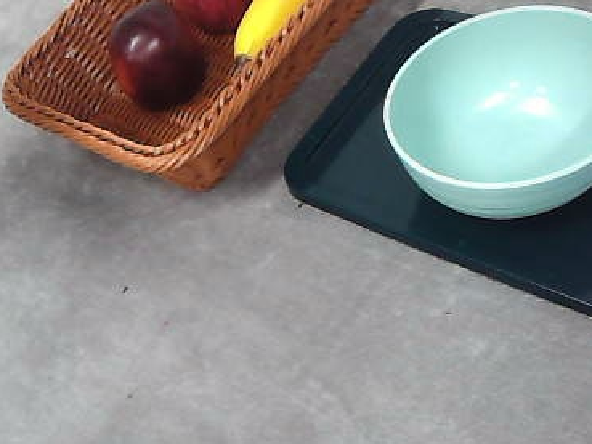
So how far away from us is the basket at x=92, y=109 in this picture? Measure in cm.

Estimated at 54.4 cm.

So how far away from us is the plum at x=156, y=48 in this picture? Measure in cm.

Estimated at 48.0 cm.

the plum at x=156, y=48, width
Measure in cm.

It's about 6.0 cm across.

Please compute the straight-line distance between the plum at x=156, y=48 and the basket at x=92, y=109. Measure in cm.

I'd say 8.6 cm.

